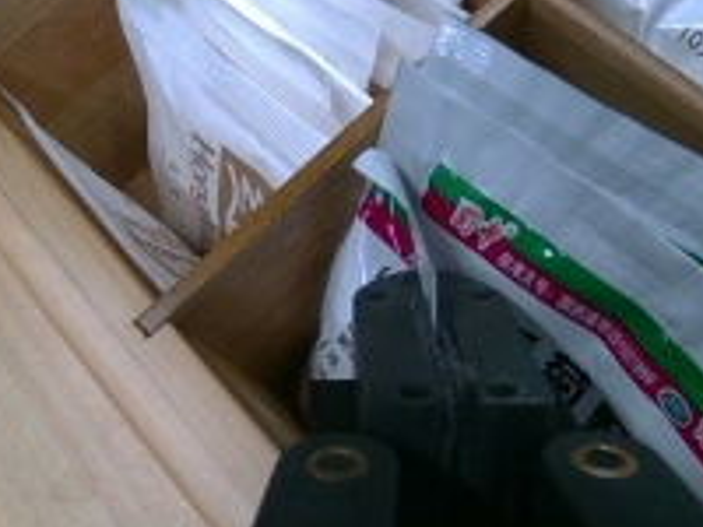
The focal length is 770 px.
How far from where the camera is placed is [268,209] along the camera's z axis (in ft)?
0.333

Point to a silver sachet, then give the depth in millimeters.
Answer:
(666, 328), 88 millimeters

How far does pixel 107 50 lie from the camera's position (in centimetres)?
15.0

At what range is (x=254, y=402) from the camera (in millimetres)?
103

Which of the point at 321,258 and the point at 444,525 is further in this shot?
the point at 321,258

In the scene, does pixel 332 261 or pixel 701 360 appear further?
pixel 332 261

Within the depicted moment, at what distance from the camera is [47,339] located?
183mm

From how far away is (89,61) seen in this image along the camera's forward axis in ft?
0.490

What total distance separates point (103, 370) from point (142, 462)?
7.9 centimetres

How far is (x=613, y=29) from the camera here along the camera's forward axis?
102mm

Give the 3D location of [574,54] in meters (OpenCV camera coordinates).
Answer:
(0.031, -0.029, 0.106)

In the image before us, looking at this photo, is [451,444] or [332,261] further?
[332,261]

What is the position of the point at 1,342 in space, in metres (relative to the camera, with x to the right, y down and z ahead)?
(-0.085, 0.019, 0.185)

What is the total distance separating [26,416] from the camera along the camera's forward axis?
0.177m

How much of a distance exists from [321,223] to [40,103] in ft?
0.242

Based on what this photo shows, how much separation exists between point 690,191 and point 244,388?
2.48 inches

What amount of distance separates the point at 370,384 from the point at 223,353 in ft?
0.141

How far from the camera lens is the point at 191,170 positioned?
0.433 feet
